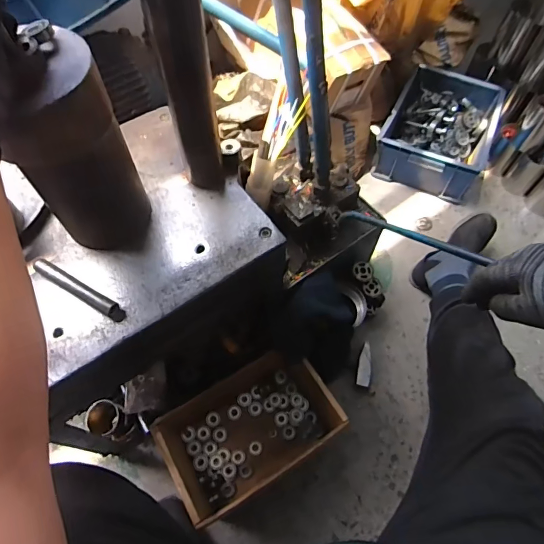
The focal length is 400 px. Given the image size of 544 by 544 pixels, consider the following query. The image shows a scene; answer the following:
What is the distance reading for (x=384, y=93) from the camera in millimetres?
1271

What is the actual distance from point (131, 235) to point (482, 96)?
1.168 metres

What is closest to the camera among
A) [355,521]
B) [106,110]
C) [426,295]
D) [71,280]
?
[106,110]

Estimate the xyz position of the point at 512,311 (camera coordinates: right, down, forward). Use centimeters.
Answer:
(22.4, 3.7, 36.8)

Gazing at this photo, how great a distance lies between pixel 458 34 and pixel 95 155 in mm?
1294

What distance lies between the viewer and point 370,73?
40.68 inches

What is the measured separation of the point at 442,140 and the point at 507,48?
1.119 feet

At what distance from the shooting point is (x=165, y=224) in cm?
62.2

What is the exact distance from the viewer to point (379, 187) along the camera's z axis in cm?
120.4

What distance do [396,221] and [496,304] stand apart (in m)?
0.799

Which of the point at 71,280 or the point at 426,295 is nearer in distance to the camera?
the point at 71,280

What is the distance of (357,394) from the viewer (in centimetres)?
91.8

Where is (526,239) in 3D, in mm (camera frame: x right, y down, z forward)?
(704, -91, 1093)

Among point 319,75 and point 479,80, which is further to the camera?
point 479,80

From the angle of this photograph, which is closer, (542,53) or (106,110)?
(106,110)

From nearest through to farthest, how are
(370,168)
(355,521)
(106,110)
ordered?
1. (106,110)
2. (355,521)
3. (370,168)

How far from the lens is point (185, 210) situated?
634mm

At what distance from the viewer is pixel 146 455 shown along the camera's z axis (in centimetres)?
86.0

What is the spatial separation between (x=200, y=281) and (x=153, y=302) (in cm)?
7.2

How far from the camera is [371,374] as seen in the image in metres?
0.920

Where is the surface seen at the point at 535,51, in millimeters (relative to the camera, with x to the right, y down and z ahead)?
(759, -635, 1142)

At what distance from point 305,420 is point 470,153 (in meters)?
0.938

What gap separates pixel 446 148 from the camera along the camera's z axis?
46.76 inches
